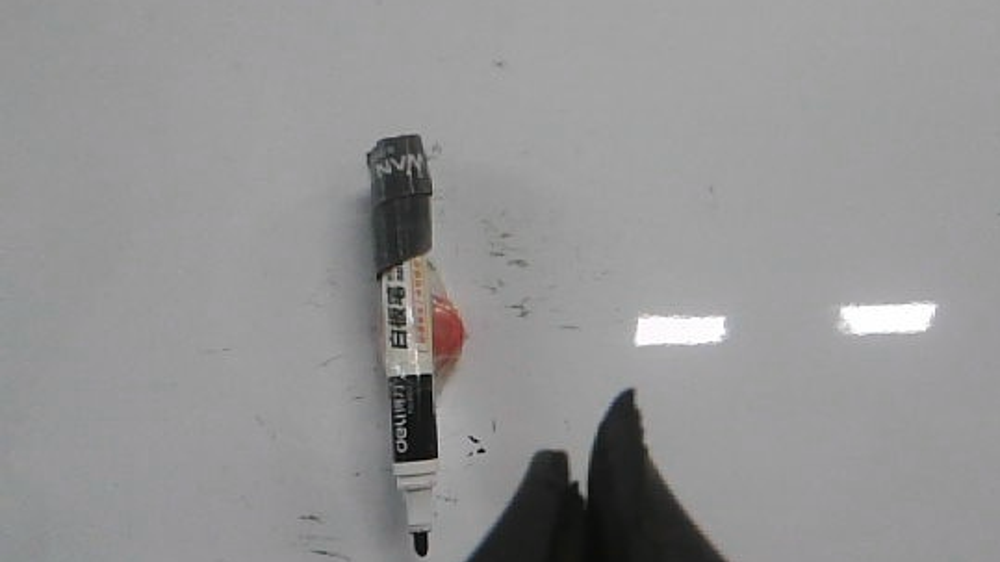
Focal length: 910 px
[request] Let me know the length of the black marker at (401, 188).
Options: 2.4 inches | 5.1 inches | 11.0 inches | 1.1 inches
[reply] 5.1 inches
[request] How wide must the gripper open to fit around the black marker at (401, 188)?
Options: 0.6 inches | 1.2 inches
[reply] 0.6 inches
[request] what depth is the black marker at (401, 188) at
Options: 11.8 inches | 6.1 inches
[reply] 11.8 inches
